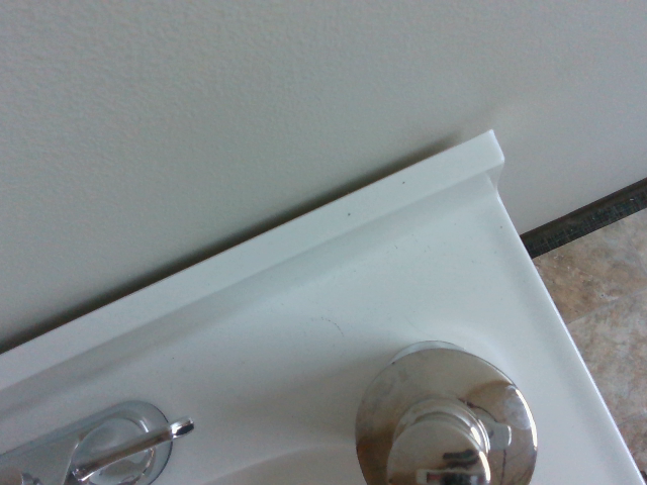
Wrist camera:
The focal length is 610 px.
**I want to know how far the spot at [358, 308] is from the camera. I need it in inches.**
Roughly 13.7 inches from the viewpoint.

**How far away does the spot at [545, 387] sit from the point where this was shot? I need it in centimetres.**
The spot at [545, 387] sits about 34.0 centimetres away.

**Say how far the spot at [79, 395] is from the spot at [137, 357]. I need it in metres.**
I get 0.042 metres.

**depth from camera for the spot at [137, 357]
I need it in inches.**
About 13.9 inches.

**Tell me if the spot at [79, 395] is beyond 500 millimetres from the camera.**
no

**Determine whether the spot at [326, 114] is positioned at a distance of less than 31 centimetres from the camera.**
yes

